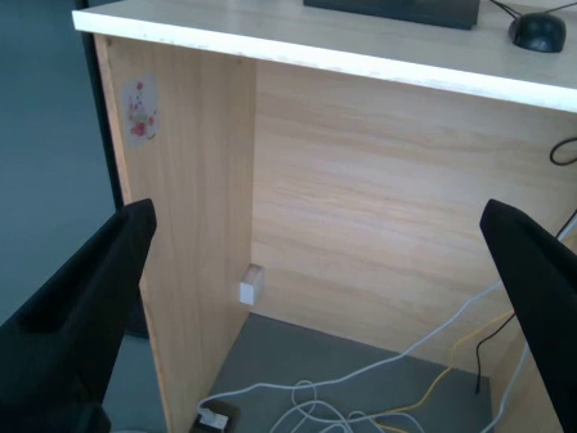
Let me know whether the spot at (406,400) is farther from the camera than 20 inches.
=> yes
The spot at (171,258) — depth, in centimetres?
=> 69.1 centimetres
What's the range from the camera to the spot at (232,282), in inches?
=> 40.1 inches
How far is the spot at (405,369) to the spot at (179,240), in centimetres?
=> 75.5 centimetres
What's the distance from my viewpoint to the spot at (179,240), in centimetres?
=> 70.0 centimetres
